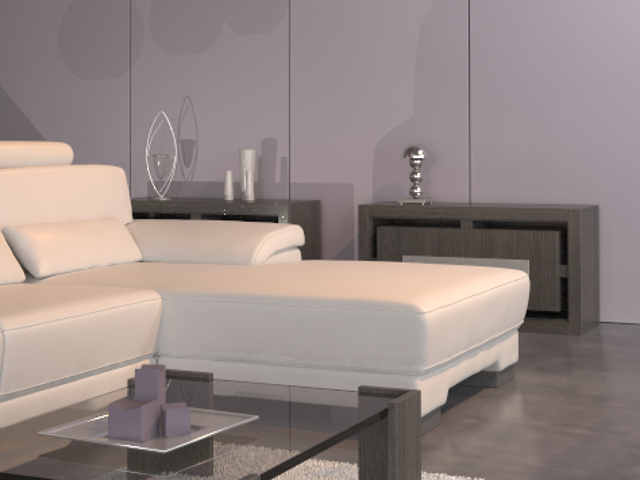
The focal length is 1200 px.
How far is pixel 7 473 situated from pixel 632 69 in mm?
4033

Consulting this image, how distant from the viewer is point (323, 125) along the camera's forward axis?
6194 millimetres

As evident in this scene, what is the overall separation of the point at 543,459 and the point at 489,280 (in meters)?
0.85

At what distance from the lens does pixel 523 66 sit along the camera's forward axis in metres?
5.70

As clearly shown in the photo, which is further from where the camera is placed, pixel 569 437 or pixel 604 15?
pixel 604 15

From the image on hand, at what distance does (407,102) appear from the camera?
235 inches

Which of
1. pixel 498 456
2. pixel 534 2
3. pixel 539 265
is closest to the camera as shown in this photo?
pixel 498 456

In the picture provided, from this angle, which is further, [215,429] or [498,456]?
[498,456]

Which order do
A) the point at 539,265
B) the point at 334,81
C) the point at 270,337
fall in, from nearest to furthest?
the point at 270,337 → the point at 539,265 → the point at 334,81

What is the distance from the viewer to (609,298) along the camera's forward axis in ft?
18.4

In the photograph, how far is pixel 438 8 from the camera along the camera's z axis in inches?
231

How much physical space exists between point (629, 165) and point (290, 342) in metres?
2.52

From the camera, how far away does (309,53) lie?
6197 mm

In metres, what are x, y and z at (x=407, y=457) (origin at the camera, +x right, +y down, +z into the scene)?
(0.20, 0.48, 2.71)

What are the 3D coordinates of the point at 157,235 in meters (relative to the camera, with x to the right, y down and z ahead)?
(-0.62, -0.02, 4.60)

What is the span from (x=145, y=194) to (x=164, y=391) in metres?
4.31

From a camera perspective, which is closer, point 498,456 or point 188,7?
point 498,456

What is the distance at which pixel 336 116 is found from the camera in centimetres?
616

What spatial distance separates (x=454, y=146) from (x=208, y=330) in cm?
248

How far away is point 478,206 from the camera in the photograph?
5496mm

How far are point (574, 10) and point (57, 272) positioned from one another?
281cm

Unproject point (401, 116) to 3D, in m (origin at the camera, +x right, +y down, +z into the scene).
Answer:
(0.41, -0.62, 6.00)

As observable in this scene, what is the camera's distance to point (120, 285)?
3911mm
